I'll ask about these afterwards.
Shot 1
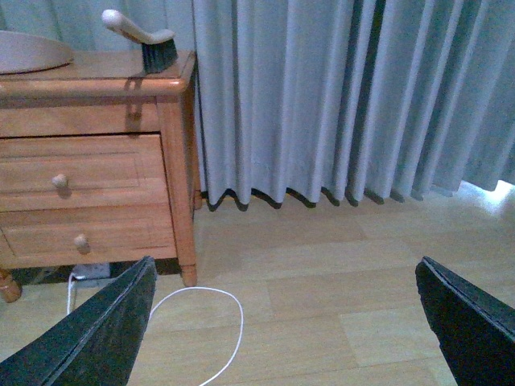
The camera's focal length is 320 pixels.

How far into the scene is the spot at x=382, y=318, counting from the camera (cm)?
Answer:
76.0 centimeters
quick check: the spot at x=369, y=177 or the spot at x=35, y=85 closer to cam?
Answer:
The spot at x=35, y=85
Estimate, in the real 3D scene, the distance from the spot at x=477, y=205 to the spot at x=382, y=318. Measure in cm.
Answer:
69.2 centimeters
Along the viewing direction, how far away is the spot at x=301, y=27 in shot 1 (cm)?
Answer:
82.4 centimeters
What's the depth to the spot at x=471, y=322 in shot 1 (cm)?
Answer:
7.8 centimeters
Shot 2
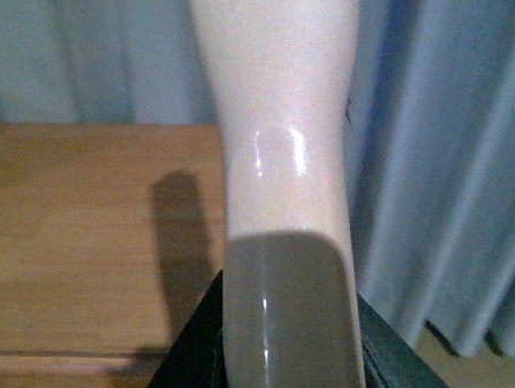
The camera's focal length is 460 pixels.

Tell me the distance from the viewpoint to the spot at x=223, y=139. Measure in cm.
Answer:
9.1 centimeters
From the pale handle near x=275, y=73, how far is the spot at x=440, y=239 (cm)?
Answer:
73.2 centimeters
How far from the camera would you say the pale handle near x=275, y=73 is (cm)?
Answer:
8.6 centimeters
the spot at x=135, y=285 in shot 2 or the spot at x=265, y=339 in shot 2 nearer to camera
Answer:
The spot at x=265, y=339 in shot 2
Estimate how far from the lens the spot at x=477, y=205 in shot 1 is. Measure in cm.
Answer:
115.6 centimeters
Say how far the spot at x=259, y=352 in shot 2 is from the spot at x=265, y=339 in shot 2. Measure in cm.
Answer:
0.2 centimeters
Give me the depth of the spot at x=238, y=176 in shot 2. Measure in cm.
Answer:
8.4 centimeters
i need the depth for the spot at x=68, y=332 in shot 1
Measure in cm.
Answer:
6.8 centimeters
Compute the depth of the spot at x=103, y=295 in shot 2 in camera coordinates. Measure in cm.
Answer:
44.5 centimeters
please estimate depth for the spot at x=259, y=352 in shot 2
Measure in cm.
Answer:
7.1 centimeters
